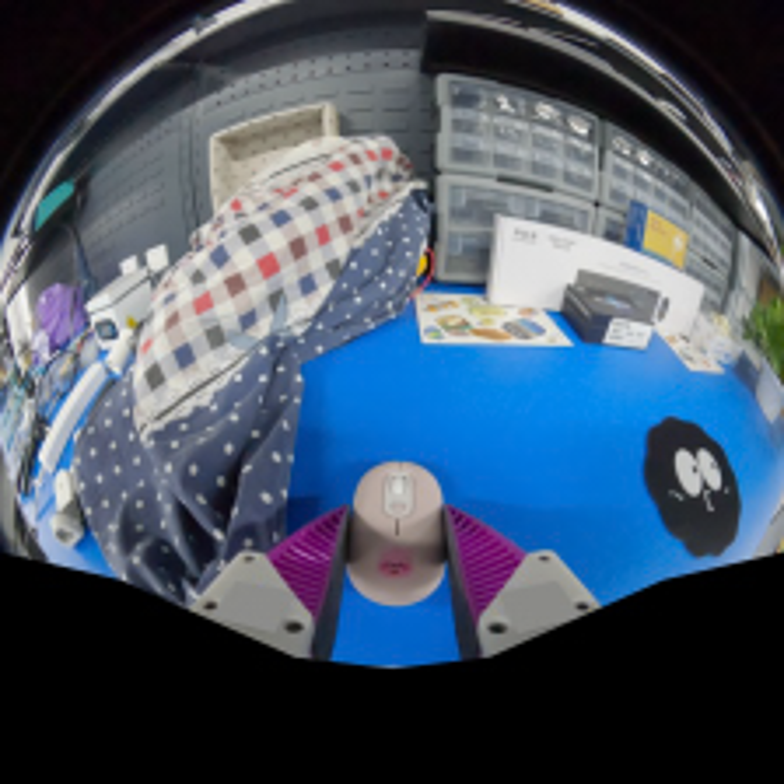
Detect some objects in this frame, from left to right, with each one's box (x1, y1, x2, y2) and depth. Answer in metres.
1. checkered polka dot cloth: [74, 182, 430, 606], 0.172 m
2. checkered polka dot cloth: [133, 136, 413, 430], 0.253 m
3. purple object: [270, 508, 346, 620], 0.103 m
4. sticker sheet: [416, 294, 574, 346], 0.418 m
5. purple object: [444, 508, 525, 623], 0.100 m
6. white box: [486, 217, 704, 336], 0.400 m
7. small black box: [564, 273, 662, 350], 0.353 m

